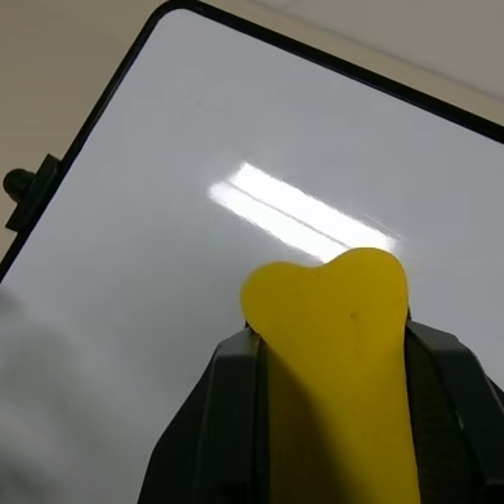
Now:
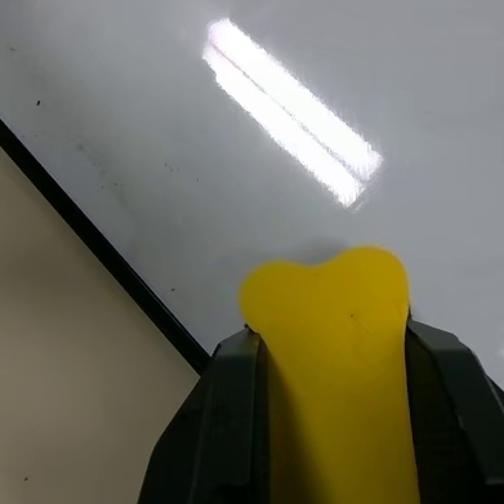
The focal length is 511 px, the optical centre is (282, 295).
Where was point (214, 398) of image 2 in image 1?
on the gripper
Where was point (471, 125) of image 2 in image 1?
hidden
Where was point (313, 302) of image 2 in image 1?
moved
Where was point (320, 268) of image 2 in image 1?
moved
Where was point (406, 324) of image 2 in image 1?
on the gripper
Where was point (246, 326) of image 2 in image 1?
on the gripper
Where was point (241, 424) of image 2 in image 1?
on the gripper
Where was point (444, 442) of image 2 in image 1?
on the gripper
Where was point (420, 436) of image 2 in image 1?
on the gripper
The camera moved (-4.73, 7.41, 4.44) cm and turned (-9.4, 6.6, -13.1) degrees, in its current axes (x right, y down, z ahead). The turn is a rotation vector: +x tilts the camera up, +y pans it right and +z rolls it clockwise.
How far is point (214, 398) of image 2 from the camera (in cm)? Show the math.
Match in image 1: it moves with the camera, so can't triangulate
Depth by eye ≈ 7.2 cm
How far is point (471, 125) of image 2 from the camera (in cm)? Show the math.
Match in image 1: hidden, so can't triangulate
Depth by eye ≈ 11.3 cm
